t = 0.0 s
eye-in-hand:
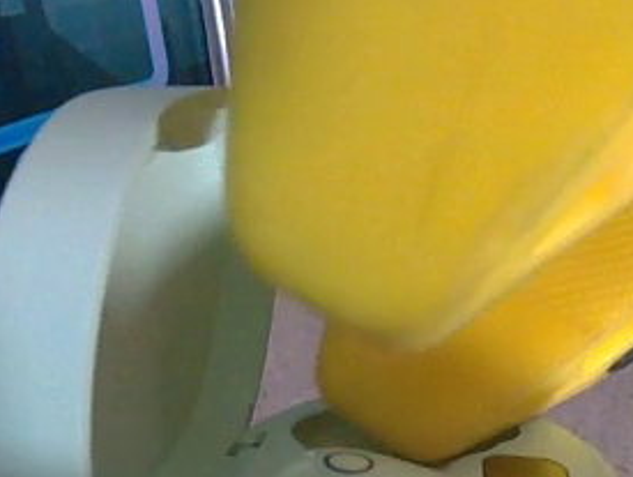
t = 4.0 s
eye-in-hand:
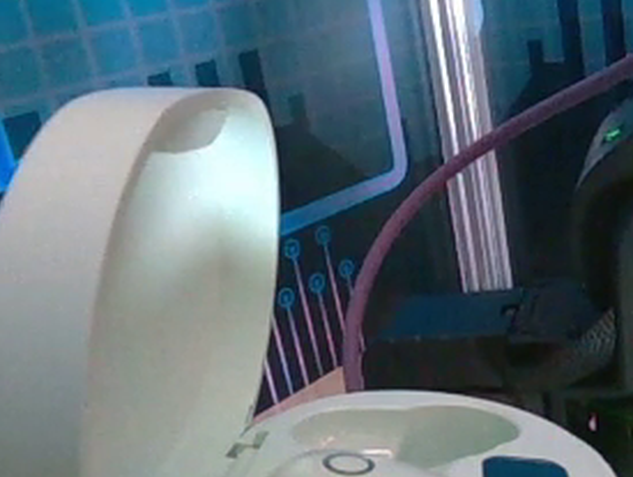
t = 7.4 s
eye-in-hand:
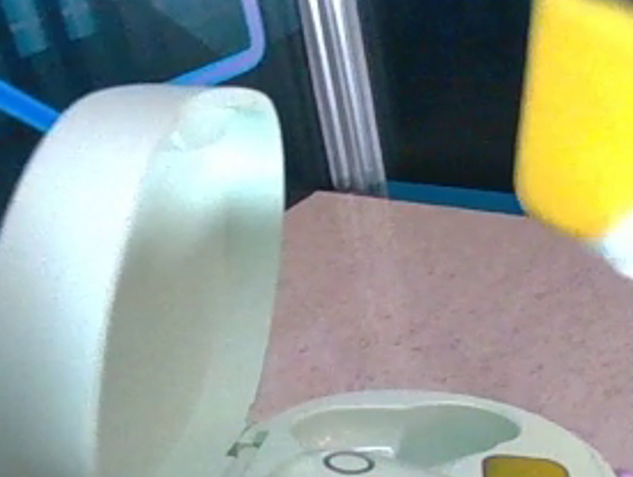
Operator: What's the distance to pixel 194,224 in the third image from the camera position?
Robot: Close to 9.3 centimetres.
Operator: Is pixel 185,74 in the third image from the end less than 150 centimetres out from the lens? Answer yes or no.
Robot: Yes
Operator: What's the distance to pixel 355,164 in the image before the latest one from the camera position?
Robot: 82.9 centimetres, roughly.
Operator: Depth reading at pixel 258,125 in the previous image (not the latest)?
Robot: I'd say 9.3 centimetres.
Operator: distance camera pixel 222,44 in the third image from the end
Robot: I'd estimate 81.0 centimetres.
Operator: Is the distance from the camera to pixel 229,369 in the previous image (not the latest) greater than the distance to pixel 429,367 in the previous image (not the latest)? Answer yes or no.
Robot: No
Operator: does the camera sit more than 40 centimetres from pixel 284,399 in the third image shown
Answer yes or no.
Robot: Yes
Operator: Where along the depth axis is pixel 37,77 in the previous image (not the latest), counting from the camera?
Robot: 63.4 centimetres from the camera.
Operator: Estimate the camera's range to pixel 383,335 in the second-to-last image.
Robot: 27.6 centimetres, roughly.
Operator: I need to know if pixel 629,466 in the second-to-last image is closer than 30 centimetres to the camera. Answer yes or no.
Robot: Yes
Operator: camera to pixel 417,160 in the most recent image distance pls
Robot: It's 87.4 centimetres away.
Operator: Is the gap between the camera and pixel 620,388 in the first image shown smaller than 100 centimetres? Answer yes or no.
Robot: Yes
